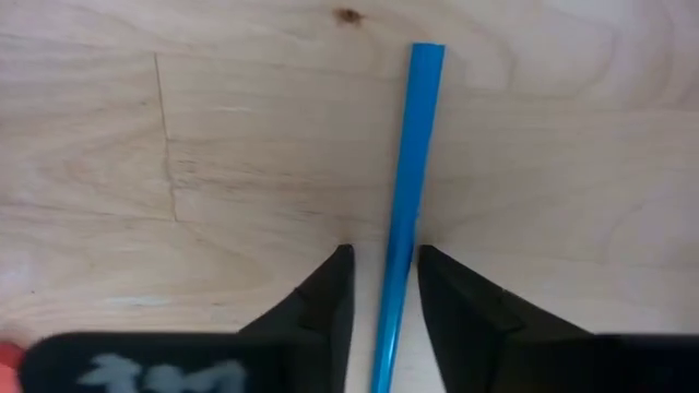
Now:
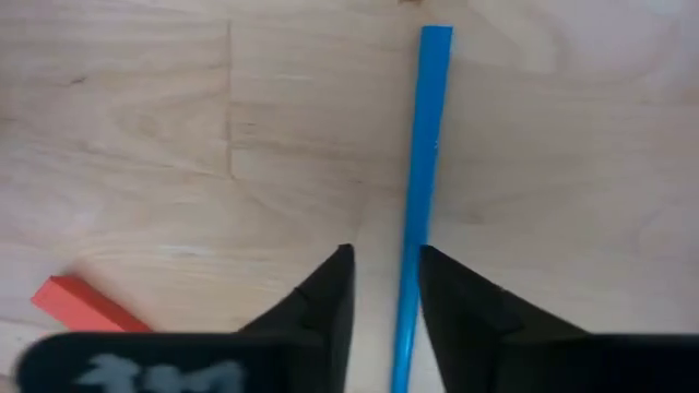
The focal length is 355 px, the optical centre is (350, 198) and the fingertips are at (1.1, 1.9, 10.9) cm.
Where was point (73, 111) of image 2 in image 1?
out of view
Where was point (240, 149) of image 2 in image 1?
[184, 188]
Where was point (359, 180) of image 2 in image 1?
[322, 212]
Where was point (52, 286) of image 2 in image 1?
out of view
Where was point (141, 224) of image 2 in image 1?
[79, 278]
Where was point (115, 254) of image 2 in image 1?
[52, 314]
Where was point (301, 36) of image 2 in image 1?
[240, 64]
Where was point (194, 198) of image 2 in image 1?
[138, 245]
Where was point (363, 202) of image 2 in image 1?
[328, 235]
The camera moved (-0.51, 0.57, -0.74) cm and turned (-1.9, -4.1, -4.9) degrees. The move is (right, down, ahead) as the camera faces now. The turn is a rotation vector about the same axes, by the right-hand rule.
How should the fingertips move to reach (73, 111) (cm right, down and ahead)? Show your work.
In image 1: out of view, so can't triangulate
Depth ≈ 11.3 cm
Right of the camera ≈ -9.0 cm
Down from the camera ≈ -2.8 cm
Offset = (right, down, depth) - fingertips = (-9.0, -2.8, 11.3) - (1.1, 1.9, 10.9) = (-10.1, -4.7, 0.4) cm
Between the fingers? no
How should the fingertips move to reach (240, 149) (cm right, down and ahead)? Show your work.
In image 1: (184, 188)
Lens distortion: small
Corrected for the turn = (184, 188) rotated by (1.9, 4.1, 4.9) degrees = (216, 164)
Parallax in x = 216 - 240 = -24 px
Pixels from centre = 216 - 350 = -134 px
Depth = (focal length × move right - pixels from centre × move ahead) / parallax = (355 × (-0.51) - (-134) × (-0.74)) / (-24) = (-181.05 - 99.16) / (-24) = -280.21 / (-24) = 11.7 cm
Right of the camera = (x - centre x) × depth / focal length = (240 - 350) × 11.7 / 355 = -3.6 cm
Down from the camera = (y - centre y) × depth / focal length = (149 - 198) × 11.7 / 355 = -1.6 cm
Offset = (right, down, depth) - fingertips = (-3.6, -1.6, 11.7) - (1.1, 1.9, 10.9) = (-4.7, -3.5, 0.8) cm
Between the fingers? no
